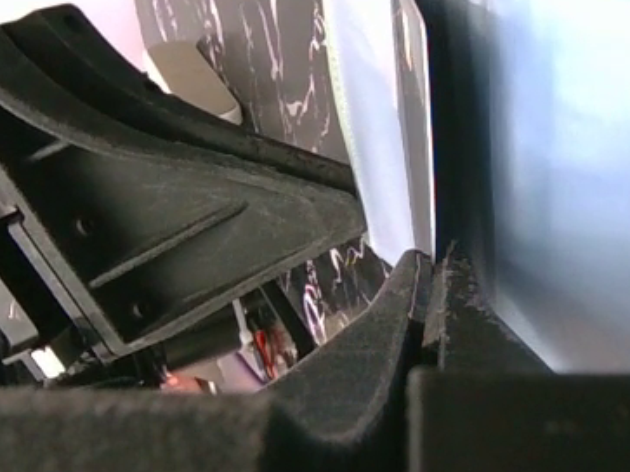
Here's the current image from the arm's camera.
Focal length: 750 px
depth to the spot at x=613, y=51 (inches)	4
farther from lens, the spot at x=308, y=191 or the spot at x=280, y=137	spot at x=280, y=137
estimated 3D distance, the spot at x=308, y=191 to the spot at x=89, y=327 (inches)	3
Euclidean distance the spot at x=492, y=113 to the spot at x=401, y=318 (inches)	2
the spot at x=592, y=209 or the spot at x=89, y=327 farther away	spot at x=89, y=327
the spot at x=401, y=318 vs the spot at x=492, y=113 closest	spot at x=401, y=318
